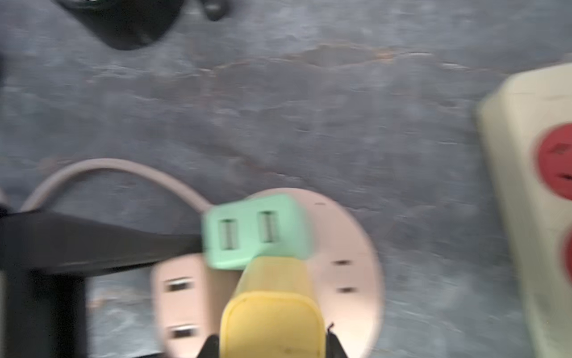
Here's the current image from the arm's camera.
How much distance separates the camera from pixel (72,39), in millimetres? Answer in JSON. Answer: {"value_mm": 252}
How far back from the lens is pixel (374,231), in millimetres? Answer in JSON. Answer: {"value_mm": 194}
Compute the norm of the vector from pixel (73,177) to pixel (223,344). (in millimetres) Answer in JSON. Answer: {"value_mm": 219}
Which is farther from the spot the photo was taken from, pixel (223,344) or pixel (222,65)? Answer in JSON. Answer: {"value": "pixel (222,65)"}
What distance is pixel (73,177) from the camera at, in millimetres? Answer in JSON. Answer: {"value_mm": 229}
